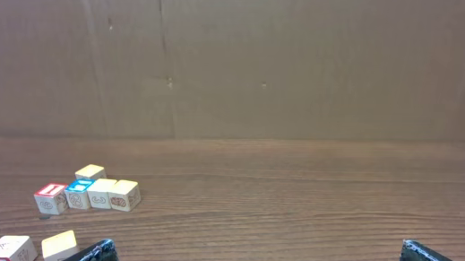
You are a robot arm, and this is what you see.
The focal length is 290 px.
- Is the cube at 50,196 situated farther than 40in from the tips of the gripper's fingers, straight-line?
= No.
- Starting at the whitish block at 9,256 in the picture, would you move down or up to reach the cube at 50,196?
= up
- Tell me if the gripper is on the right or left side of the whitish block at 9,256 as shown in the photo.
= right
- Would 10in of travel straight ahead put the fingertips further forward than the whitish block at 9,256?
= Yes.
